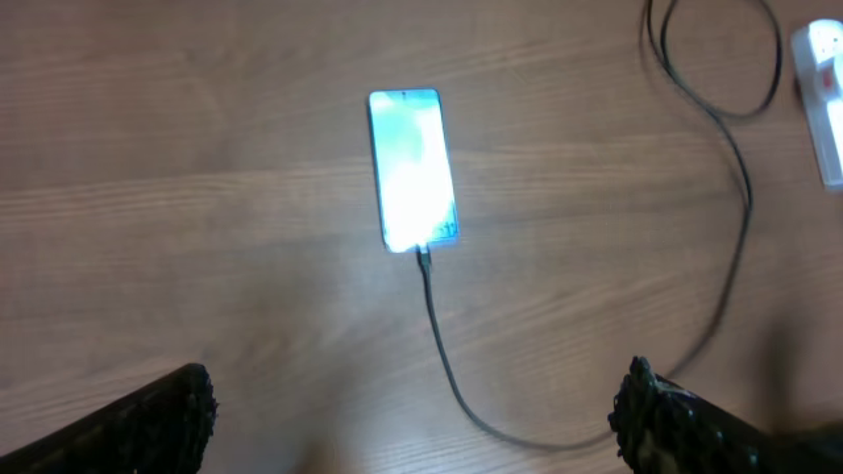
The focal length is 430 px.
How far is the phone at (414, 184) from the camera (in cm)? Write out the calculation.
True size: about 16.2 cm
Edges: (402, 90), (422, 247)
Size in pixels = sqrt((422 - 402)^2 + (247 - 90)^2) = 158 px
Depth = focal length * true size / size in pixels = 430 * 16.2 / 158 = 44.1 cm
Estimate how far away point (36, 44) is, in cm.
38.7
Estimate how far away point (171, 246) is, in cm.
39.3
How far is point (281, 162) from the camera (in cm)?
41.8
